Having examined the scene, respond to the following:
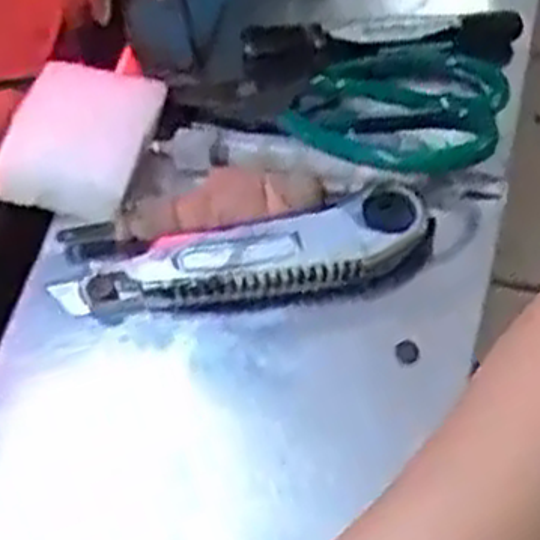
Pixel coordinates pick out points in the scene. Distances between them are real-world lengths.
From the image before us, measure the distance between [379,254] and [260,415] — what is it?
0.276ft

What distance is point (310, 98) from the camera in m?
0.542

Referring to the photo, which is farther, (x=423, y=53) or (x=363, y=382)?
(x=423, y=53)

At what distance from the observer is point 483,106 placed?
52.6cm

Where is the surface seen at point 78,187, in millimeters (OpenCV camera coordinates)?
(-86, -37, 535)

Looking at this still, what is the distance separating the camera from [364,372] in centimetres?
49.0

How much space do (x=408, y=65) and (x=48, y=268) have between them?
0.192m

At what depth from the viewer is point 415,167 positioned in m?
0.508

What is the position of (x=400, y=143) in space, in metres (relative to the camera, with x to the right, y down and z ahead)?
(0.058, -0.056, 0.514)

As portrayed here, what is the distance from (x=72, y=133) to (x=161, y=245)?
0.233 ft

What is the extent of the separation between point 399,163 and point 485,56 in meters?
0.087

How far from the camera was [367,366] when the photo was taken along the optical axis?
1.611 ft

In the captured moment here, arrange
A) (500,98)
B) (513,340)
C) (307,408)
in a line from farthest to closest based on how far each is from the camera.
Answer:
(500,98) → (307,408) → (513,340)

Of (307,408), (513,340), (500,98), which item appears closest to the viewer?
(513,340)

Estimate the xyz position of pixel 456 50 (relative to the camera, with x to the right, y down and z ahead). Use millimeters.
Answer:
(89, -105, 556)

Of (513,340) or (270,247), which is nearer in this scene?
(513,340)

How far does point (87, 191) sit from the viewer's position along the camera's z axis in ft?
1.765

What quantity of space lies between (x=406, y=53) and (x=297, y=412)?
7.32 inches

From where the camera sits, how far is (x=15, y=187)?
0.526 metres

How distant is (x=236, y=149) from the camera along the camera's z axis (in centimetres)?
51.5

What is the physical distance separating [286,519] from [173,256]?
0.120 meters

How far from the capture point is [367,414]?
0.486m

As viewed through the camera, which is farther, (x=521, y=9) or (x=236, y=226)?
(x=521, y=9)
